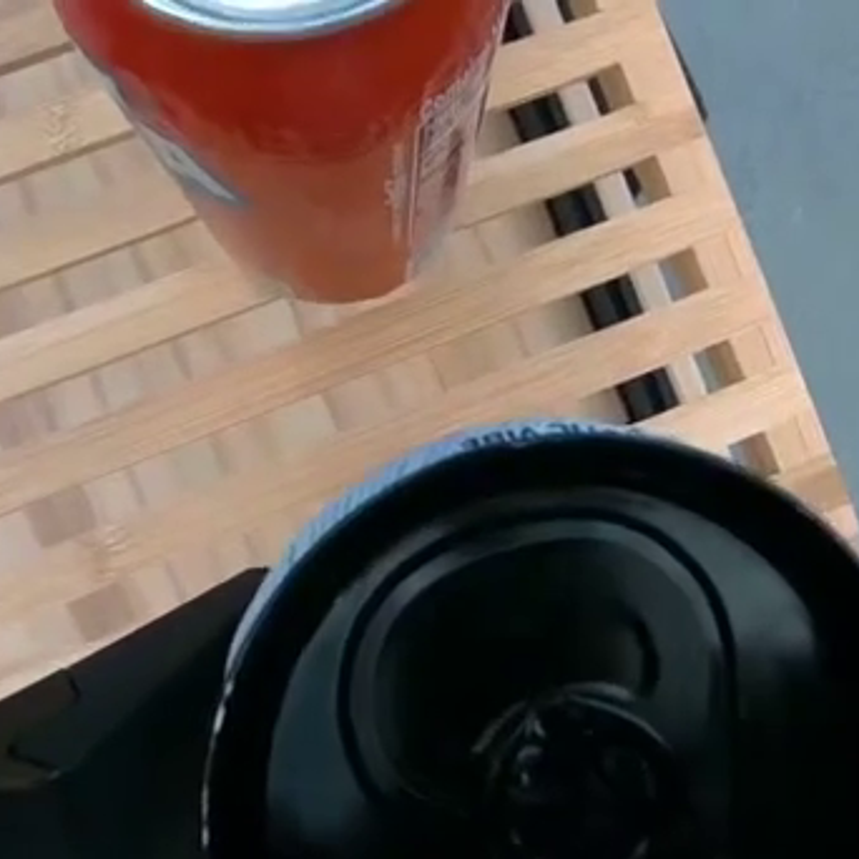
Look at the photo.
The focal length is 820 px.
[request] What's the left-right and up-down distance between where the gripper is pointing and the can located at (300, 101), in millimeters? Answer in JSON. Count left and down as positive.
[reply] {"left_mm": 31, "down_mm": -61}
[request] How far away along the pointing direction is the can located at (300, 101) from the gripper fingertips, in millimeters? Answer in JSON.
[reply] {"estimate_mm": 17}
